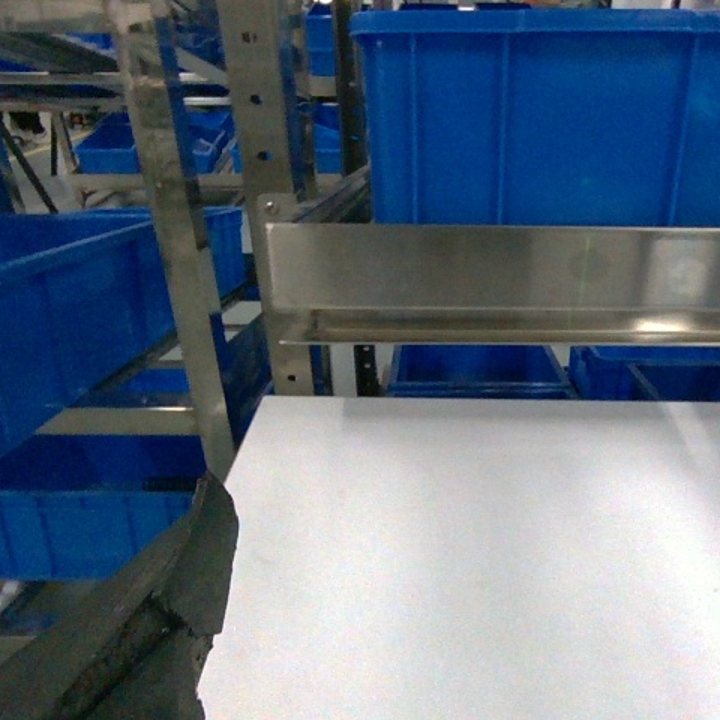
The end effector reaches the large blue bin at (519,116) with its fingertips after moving 52 mm to the right, 4 mm up and 420 mm forward.
